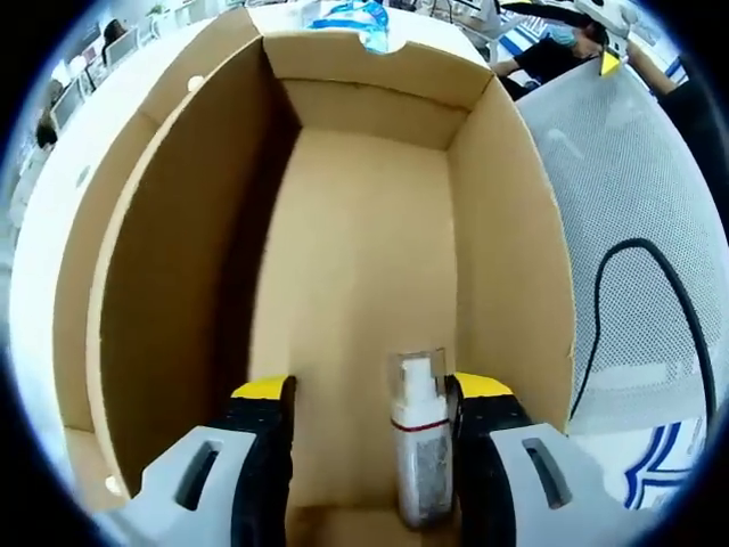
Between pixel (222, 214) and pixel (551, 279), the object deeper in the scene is pixel (222, 214).
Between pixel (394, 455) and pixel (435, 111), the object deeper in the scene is pixel (435, 111).
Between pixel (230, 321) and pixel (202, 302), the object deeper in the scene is pixel (230, 321).
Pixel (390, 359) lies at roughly 5.3 in from the camera.
